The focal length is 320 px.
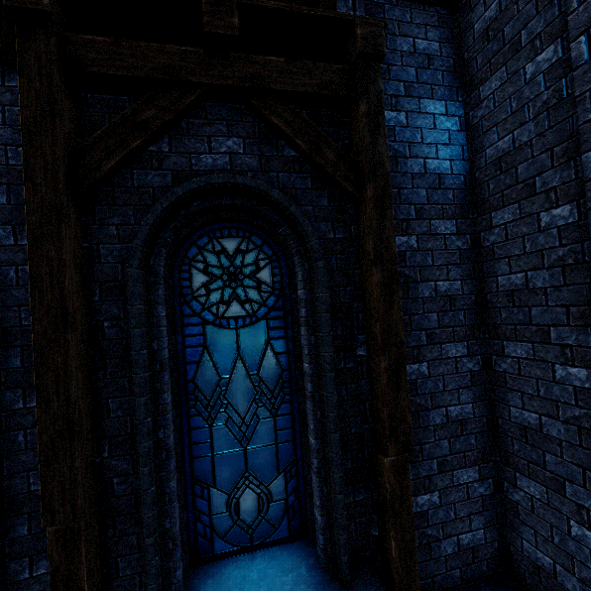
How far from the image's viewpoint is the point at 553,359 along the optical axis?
307 centimetres

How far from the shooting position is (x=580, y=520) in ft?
9.48

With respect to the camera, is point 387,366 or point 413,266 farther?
point 413,266

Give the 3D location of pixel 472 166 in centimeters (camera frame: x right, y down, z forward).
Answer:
(221, -161, 395)

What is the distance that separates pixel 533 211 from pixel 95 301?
4.38 metres

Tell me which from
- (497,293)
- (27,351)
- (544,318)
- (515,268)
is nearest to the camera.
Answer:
(27,351)

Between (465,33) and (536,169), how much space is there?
2.15m

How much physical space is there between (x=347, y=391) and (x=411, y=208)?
2.26 m

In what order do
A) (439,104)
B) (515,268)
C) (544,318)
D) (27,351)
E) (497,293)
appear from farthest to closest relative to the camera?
1. (439,104)
2. (497,293)
3. (515,268)
4. (544,318)
5. (27,351)

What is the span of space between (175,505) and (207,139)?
11.8 feet

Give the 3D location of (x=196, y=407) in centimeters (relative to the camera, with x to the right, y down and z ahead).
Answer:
(-108, 123, 349)

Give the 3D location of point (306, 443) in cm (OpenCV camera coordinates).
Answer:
(13, 171, 361)

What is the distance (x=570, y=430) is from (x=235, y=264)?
12.4 feet

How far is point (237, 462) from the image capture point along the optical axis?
11.6ft

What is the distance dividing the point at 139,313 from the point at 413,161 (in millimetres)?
3469

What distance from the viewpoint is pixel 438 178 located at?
12.8 feet

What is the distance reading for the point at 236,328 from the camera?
11.9ft

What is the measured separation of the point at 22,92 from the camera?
2.59 m

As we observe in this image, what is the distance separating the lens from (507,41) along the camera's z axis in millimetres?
3401

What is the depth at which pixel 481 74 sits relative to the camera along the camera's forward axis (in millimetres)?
3748

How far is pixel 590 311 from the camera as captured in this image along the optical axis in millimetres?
2736

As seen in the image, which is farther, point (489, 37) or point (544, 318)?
point (489, 37)

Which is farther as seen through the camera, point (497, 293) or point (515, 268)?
point (497, 293)
